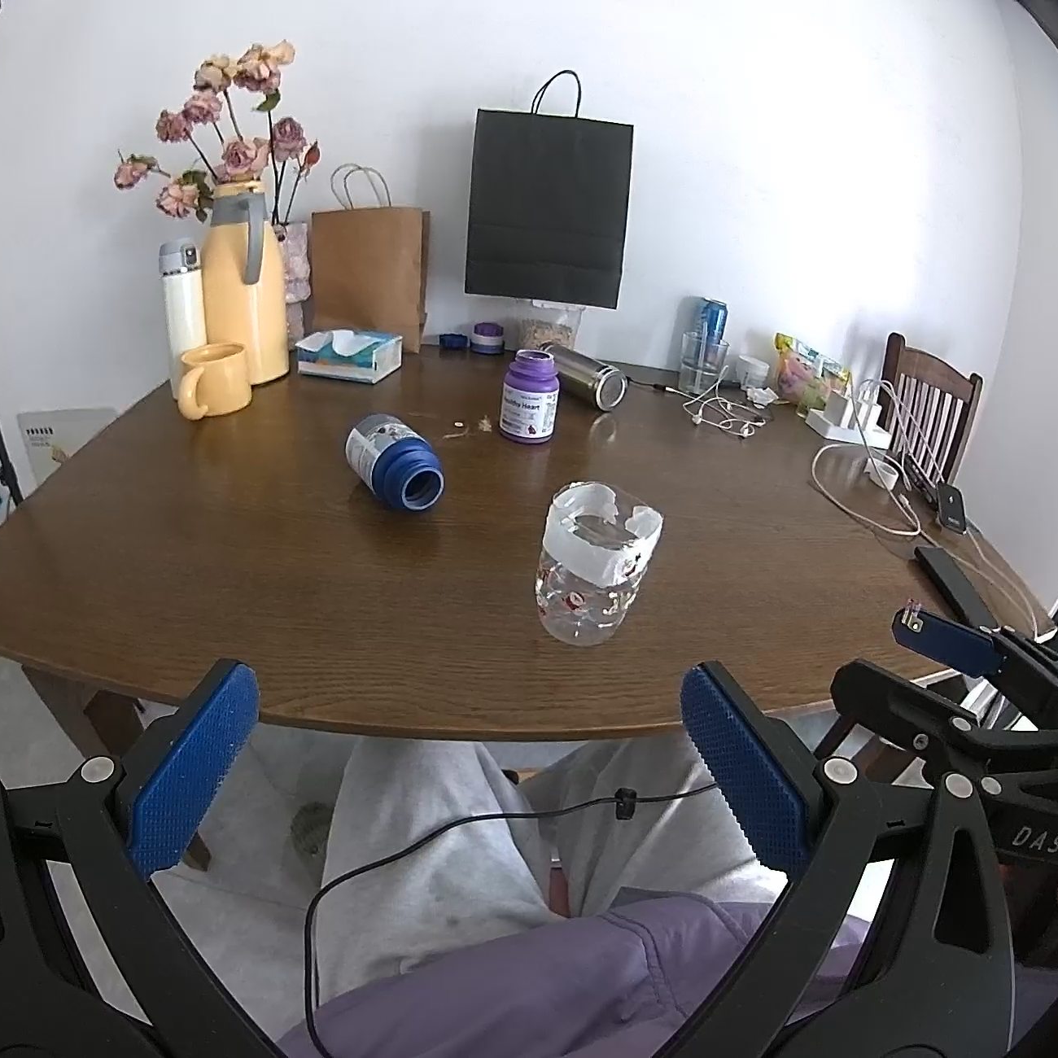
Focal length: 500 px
**Question:** In the horizontal range covered by the blue cup located at (395, 473) and the yellow mug located at (216, 391), is the blue cup located at (395, 473) at the right or left end?
**Answer:** right

**Question:** If this photo were flipped top-to-bottom, would the blue cup located at (395, 473) appear to the left or right of the yellow mug located at (216, 391)?
**Answer:** right

